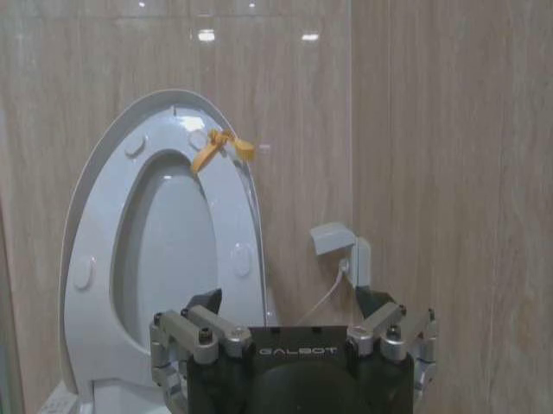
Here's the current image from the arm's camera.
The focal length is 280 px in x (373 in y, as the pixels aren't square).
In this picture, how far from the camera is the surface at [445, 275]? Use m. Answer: 0.459 metres.
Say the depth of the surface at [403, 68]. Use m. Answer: 0.587 metres.
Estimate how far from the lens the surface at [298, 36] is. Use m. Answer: 0.880 metres.
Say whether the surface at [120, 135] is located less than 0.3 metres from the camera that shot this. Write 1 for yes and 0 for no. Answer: 0
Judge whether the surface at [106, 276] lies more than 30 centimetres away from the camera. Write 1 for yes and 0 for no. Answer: 1
